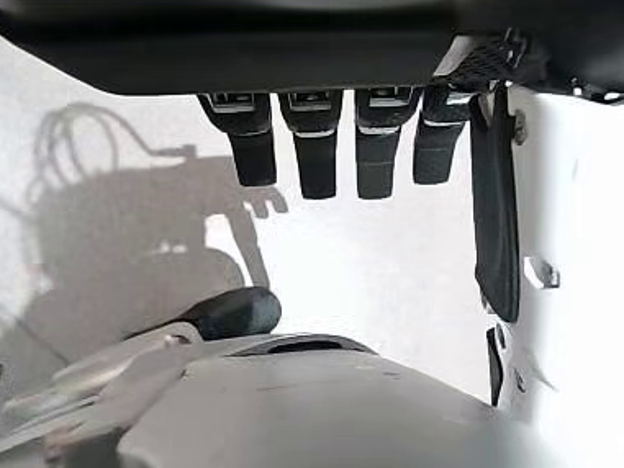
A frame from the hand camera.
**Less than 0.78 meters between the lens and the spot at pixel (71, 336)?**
yes

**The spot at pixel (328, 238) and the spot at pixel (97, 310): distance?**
around 0.243 meters

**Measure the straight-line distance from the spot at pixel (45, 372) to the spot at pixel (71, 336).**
around 0.043 meters

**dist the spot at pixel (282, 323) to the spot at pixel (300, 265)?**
around 0.063 meters

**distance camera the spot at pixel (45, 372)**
around 0.543 meters

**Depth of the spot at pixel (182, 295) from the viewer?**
around 0.551 meters

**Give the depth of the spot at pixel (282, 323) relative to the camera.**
around 0.563 meters

